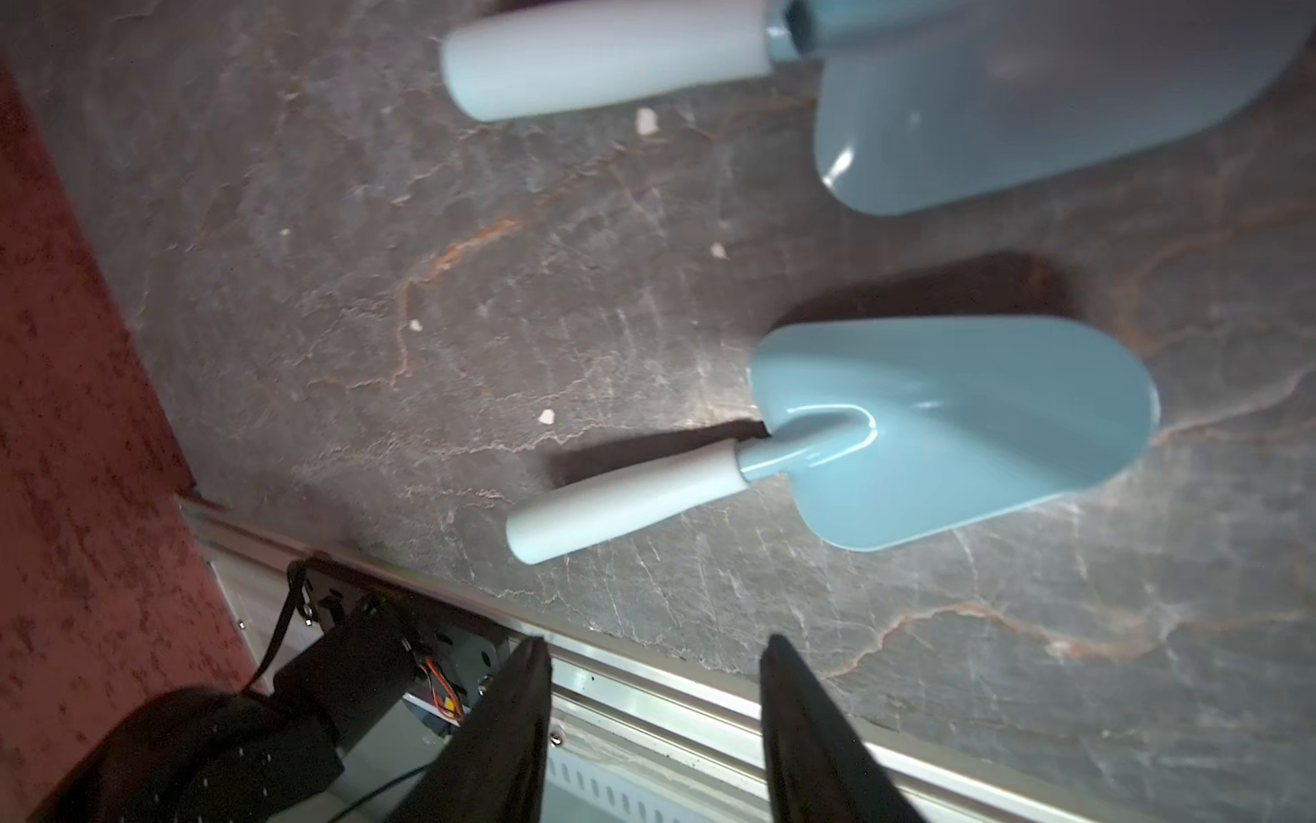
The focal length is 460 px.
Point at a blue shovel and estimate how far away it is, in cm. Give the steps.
Pixel: (934, 421)
Endpoints: (826, 322), (835, 545)
Size in pixels = √((835 − 826)² + (545 − 322)²) = 223 px
Actual size ≈ 7.0 cm
Depth = focal length × actual size / size in pixels = 460 × 7.0 / 223 = 14.4 cm
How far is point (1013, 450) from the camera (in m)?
0.12
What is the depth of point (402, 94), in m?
0.18
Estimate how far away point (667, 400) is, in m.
0.18
